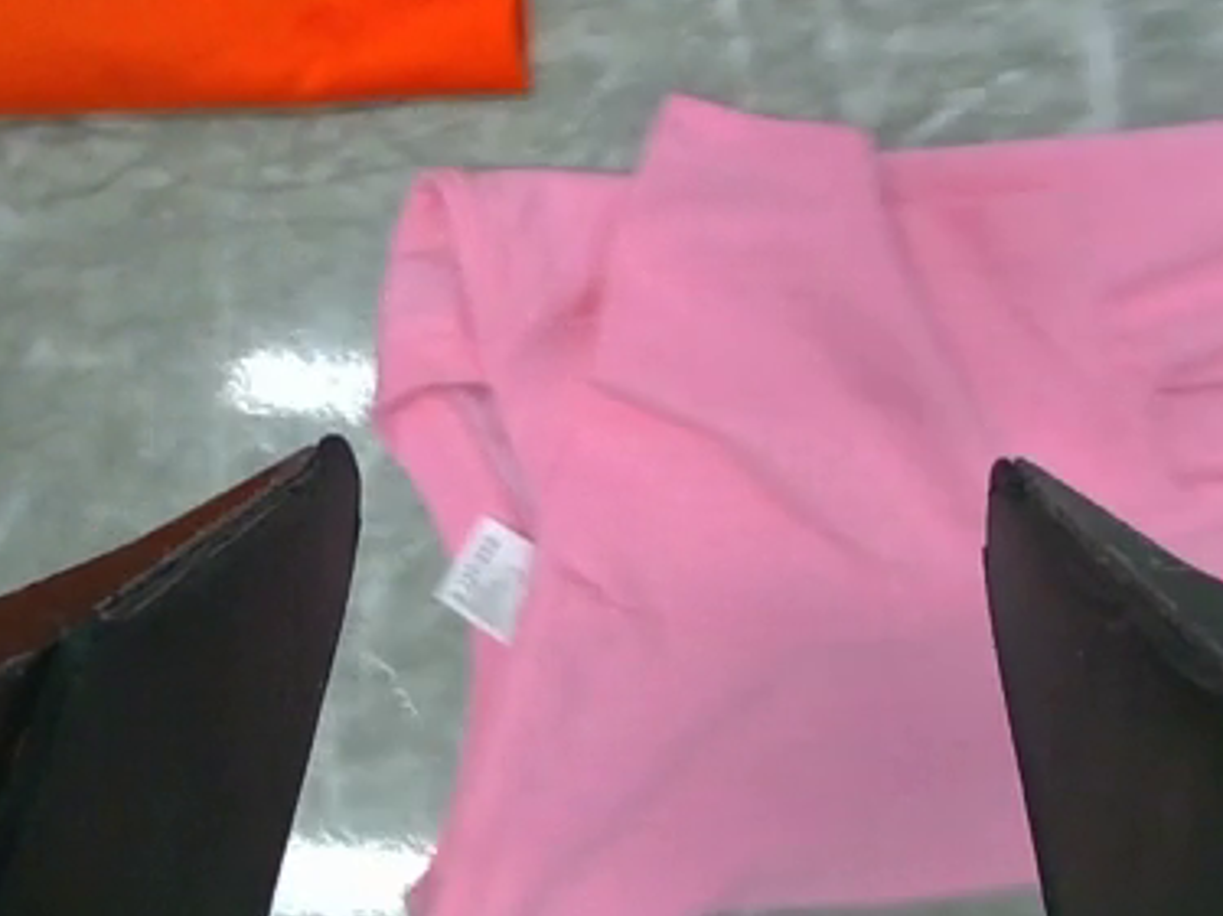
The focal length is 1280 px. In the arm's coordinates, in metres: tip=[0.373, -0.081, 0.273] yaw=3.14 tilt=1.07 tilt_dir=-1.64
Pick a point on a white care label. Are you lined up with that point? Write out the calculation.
White care label: pixel (487, 575)
Going straight down, the gripper lands at: (612, 538)
Error right in the picture ≈ -0.038 m
Error up in the picture ≈ -0.012 m
Picture right, in the arm's axes = (cos(yaw), sin(yaw)) = (cos(3.14), sin(3.14)) = (-1.000, 0.002)
Picture up, in the arm's axes = (-sin(yaw), cos(yaw)) = (-0.002, -1.000)
Move = error right * picture right + error up * picture up = -0.038 * (-1.000, 0.002) + (-0.012) * (-0.002, -1.000) = (0.038, 0.012) m
Target = tip + move = (0.373, -0.081) + (0.038, 0.012) = (0.411, -0.069) m
Length of the move = sqrt(0.038^2 + 0.012^2) = 0.040 m
Lined up (within 0.02 m)? 0.040 >= 0.02, so no
